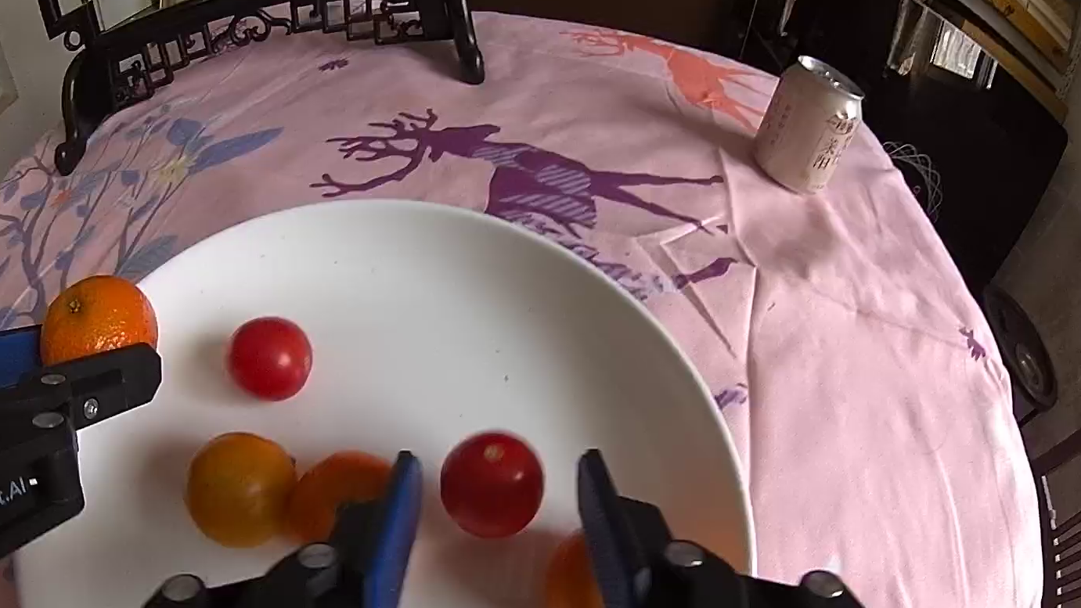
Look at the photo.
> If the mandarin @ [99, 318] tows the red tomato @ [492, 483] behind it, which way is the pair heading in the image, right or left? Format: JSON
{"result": "left"}
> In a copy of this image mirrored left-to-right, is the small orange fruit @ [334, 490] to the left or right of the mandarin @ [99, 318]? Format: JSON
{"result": "left"}
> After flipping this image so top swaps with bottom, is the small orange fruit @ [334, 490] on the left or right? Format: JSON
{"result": "left"}
